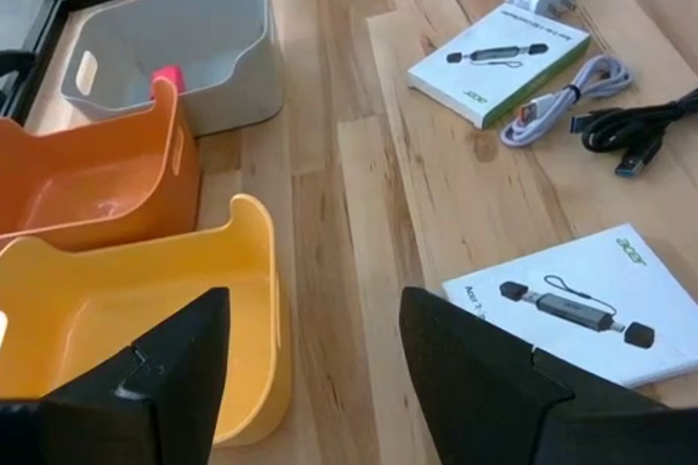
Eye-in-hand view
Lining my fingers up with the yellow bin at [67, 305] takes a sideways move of 176 mm left.
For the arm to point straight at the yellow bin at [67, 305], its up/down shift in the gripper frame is 119 mm down.
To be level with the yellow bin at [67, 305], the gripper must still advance 217 mm.
